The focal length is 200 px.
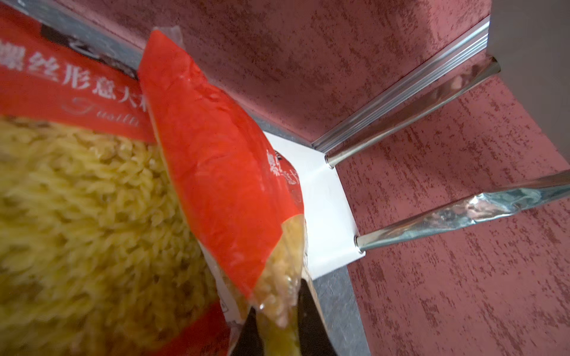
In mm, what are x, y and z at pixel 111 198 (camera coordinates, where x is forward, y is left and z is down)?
(102, 87, 11)

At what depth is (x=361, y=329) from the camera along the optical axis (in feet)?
1.231

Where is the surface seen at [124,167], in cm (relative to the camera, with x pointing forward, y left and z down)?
(10.8, 8.6, -0.5)

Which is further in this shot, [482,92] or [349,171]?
[349,171]

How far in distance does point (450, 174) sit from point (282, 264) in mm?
447

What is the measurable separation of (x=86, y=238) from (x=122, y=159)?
0.130 ft

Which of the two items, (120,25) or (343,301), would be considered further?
(343,301)

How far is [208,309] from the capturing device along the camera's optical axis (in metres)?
0.127

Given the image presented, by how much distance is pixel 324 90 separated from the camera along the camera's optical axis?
43.9 cm

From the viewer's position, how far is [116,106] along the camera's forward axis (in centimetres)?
11.6

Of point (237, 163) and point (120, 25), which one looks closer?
point (237, 163)

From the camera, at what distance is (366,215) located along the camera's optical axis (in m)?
0.485

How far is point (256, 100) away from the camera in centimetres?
42.9

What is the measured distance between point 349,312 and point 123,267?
1.280 feet

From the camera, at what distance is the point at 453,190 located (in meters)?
0.381

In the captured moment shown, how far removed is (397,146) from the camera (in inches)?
18.34

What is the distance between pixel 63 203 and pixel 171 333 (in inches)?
3.18
